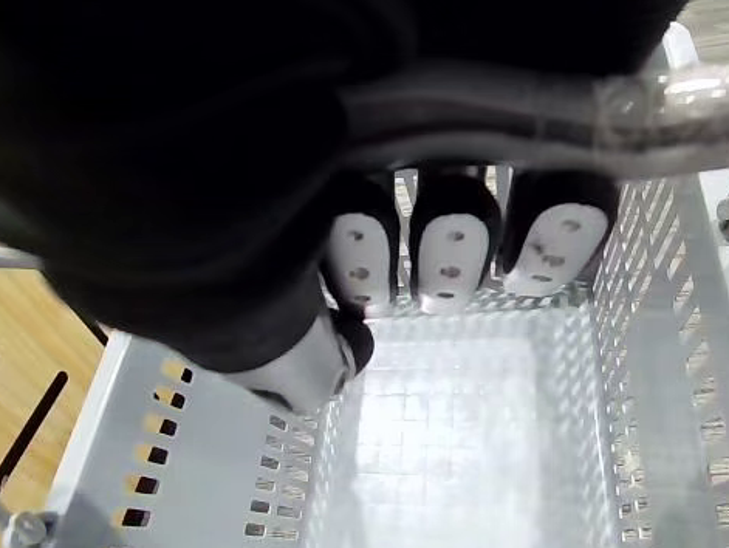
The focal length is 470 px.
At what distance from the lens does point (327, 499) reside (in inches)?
12.99

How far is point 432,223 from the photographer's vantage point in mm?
88

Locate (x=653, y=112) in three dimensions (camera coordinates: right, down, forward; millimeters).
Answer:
(39, -22, 66)

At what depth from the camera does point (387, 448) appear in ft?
1.13

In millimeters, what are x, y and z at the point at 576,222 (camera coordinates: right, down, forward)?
(37, -9, 83)

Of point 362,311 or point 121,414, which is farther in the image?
point 121,414

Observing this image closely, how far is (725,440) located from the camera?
0.13 meters

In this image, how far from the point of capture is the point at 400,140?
71 mm

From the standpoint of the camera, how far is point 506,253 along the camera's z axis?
0.335 feet

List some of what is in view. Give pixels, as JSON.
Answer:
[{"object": "basket", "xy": [194, 508]}]

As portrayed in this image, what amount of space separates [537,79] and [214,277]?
2.02 inches

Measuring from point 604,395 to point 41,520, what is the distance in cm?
31.9

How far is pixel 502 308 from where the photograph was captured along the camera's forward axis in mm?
379

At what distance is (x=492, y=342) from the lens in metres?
0.37

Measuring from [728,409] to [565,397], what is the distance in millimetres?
208

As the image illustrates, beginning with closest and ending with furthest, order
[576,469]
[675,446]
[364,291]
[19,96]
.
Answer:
[19,96] < [364,291] < [675,446] < [576,469]

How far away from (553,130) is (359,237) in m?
0.04

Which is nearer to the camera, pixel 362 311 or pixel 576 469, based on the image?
pixel 362 311
